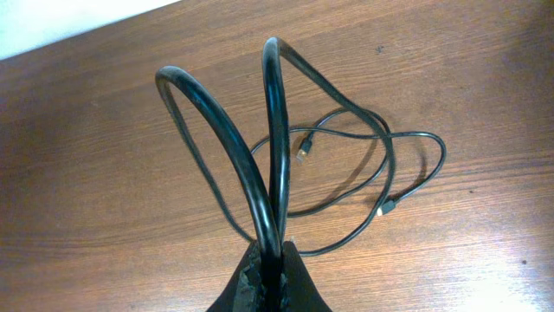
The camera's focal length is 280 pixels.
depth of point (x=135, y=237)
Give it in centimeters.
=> 44.8 cm from the camera.
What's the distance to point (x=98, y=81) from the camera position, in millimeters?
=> Maybe 523 mm.
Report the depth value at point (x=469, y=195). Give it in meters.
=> The camera is 0.358 m from point (x=469, y=195).
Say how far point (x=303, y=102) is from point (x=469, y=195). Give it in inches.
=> They're about 10.1 in apart.
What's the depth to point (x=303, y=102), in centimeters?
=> Looks like 42.9 cm.
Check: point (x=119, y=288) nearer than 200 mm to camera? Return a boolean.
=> False
